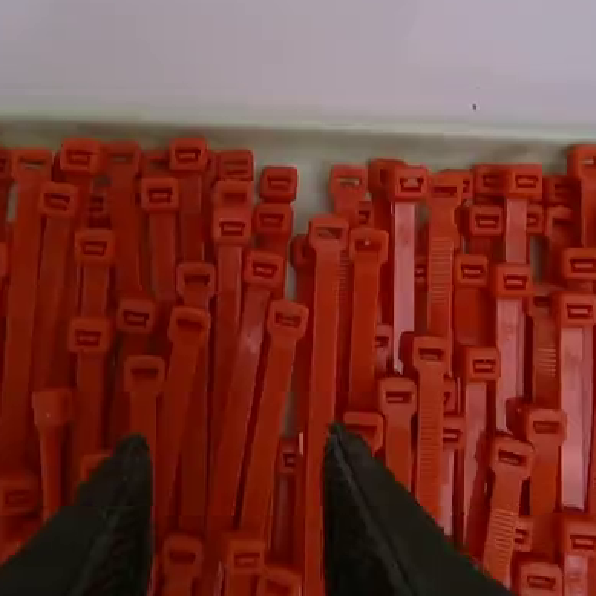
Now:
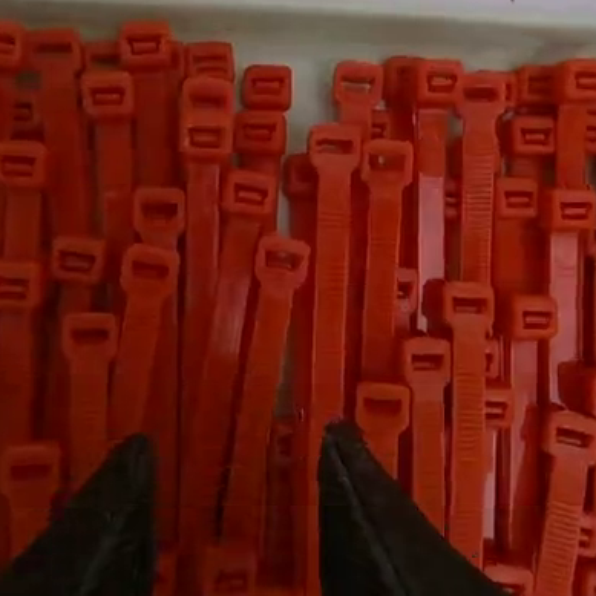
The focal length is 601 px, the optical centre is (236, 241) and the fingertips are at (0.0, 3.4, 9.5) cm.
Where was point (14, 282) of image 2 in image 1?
[90, 334]
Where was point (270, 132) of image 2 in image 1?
[280, 220]
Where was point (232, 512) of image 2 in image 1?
[248, 508]
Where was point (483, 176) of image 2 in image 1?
[444, 254]
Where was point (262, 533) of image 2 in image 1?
[270, 525]
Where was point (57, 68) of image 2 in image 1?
[122, 171]
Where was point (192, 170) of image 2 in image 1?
[221, 252]
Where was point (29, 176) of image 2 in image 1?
[102, 255]
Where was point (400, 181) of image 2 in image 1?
[378, 260]
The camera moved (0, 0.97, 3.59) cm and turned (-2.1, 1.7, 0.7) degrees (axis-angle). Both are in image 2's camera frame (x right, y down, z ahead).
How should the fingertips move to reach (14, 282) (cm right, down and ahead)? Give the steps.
Match in image 1: (90, 334)
Lens distortion: small
Without the rotation = (90, 334) rotated by (2.1, -1.7, -0.7) degrees = (73, 314)
Parallax in x = 73 − 14 = 59 px
Pixels from centre = 73 − 236 = -163 px
Depth = (focal length × move right − pixels from centre × move ahead) / parallax = (601 × 0 − (-163) × 3.59) / 59 = (0 − (-585.17)) / 59 = 585.17 / 59 = 9.9 cm
Right of the camera = (x − centre x) × depth / focal length = (14 − 236) × 9.9 / 601 = -3.7 cm
Down from the camera = (y − centre y) × depth / focal length = (282 − 241) × 9.9 / 601 = 0.7 cm
From the fingertips = (right, down, depth) − fingertips = (-3.7, 0.7, 9.9) − (0.0, 3.4, 9.5) = (-3.7, -2.7, 0.4) cm
Would the fingertips close on that exact spot? no
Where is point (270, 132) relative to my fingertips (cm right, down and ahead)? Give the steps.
Match in image 1: (280, 220)
Lens distortion: small
Without the rotation = (280, 220) rotated by (2.1, -1.7, -0.7) degrees = (262, 198)
Parallax in y = 198 − 132 = 66 px
Pixels from centre = 198 − 241 = -43 px
Depth = (focal length × move down − pixels from centre × move ahead) / parallax = (601 × 0.97 − (-43) × 3.59) / 66 = (582.97 − (-154.37)) / 66 = 737.34 / 66 = 11.2 cm
Right of the camera = (x − centre x) × depth / focal length = (270 − 236) × 11.2 / 601 = 0.6 cm
Down from the camera = (y − centre y) × depth / focal length = (132 − 241) × 11.2 / 601 = -2.0 cm
From the fingertips = (right, down, depth) − fingertips = (0.6, -2.0, 11.2) − (0.0, 3.4, 9.5) = (0.6, -5.4, 1.7) cm
Would the fingertips close on that exact spot? no
